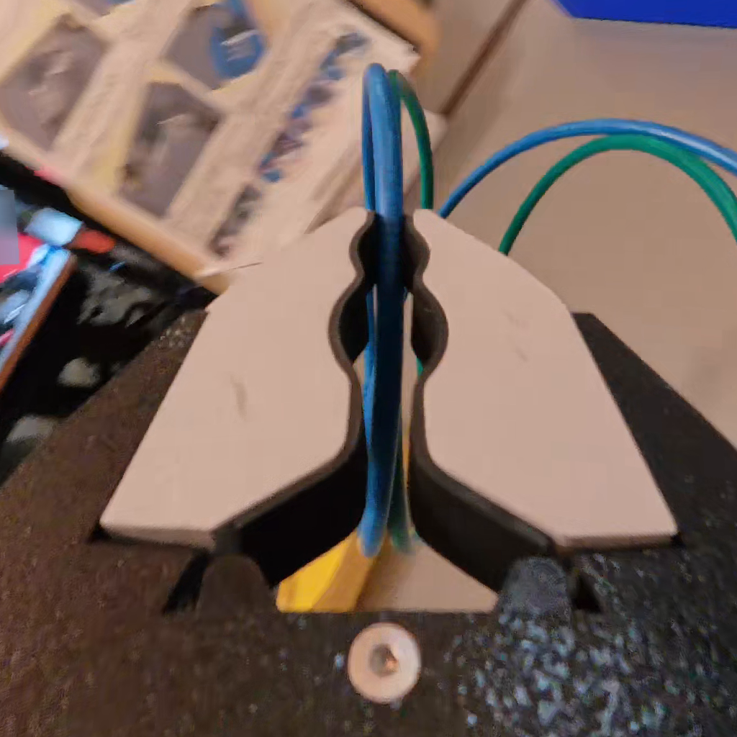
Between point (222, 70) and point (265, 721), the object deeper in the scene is point (222, 70).
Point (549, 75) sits fifty-two centimetres from the camera.
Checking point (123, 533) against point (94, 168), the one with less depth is point (123, 533).
